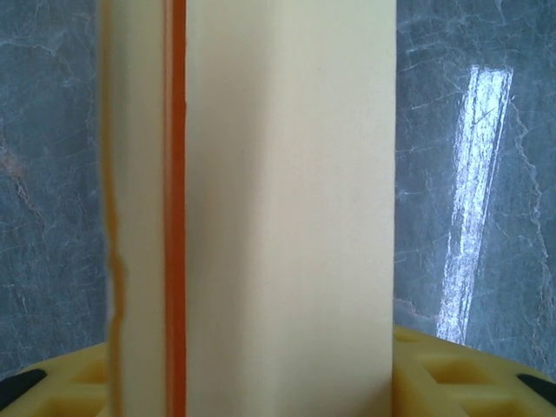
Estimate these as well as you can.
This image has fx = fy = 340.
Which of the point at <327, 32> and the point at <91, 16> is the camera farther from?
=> point at <91, 16>
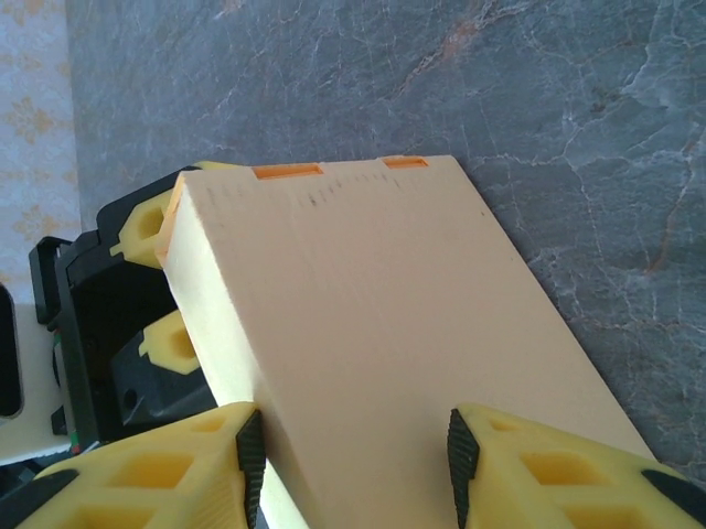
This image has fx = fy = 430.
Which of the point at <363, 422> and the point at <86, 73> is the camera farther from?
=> point at <86, 73>
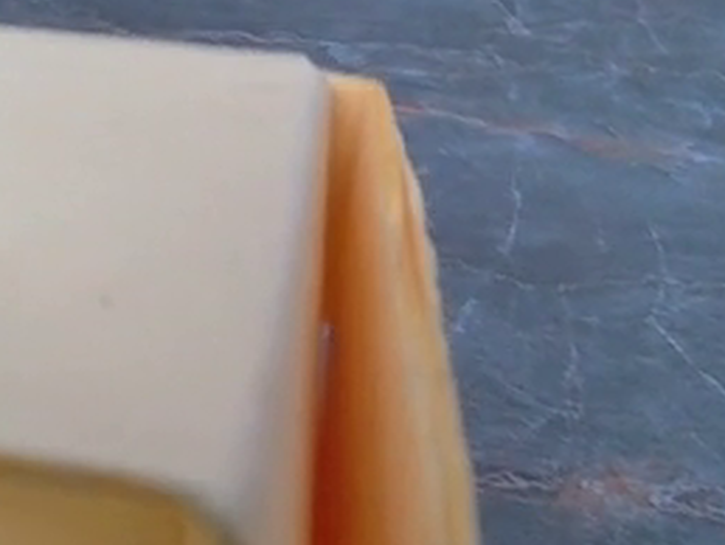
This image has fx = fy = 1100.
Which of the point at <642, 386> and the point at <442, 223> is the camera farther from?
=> point at <442, 223>
